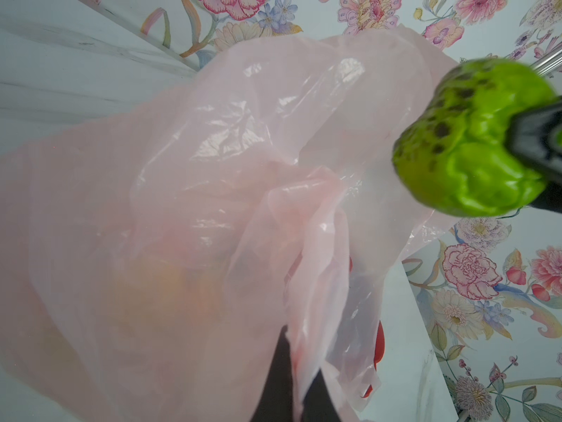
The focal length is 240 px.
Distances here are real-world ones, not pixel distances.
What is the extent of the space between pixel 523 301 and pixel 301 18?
839 millimetres

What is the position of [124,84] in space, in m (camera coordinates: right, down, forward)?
(-0.235, -0.179, 0.367)

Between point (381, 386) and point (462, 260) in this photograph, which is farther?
point (462, 260)

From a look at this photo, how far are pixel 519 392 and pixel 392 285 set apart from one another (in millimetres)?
371

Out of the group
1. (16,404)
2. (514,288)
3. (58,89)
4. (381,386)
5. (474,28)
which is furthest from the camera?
(514,288)

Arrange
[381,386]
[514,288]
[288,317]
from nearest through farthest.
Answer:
[288,317], [381,386], [514,288]

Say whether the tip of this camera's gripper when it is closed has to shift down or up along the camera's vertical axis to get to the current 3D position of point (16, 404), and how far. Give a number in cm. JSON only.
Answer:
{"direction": "down", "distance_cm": 8.6}

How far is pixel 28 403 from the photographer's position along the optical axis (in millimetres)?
193

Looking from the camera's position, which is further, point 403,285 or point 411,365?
point 403,285

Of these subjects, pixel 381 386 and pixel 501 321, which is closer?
pixel 381 386

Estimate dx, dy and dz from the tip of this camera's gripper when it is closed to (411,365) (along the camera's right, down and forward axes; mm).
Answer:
(301, 289, 444)

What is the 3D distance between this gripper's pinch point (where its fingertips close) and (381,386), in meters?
0.476

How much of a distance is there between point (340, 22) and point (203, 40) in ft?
0.965

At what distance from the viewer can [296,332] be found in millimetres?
84

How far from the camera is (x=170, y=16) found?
44.8 centimetres

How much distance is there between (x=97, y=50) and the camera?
0.363 metres

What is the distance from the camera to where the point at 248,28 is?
0.483m

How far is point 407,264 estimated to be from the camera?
0.814 meters

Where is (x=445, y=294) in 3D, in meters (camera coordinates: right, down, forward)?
(0.515, 0.244, 0.708)

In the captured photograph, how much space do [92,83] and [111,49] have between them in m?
0.085

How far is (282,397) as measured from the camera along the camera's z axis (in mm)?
69

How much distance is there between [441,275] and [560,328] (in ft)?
0.858

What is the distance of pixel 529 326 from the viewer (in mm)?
560

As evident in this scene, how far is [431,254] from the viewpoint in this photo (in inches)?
29.99

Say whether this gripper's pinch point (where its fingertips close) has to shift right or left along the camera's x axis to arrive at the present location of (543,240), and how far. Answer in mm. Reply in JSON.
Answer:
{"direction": "right", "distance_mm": 672}

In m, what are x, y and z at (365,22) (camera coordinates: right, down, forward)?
(0.187, -0.390, 0.502)

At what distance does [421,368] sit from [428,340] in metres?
0.107
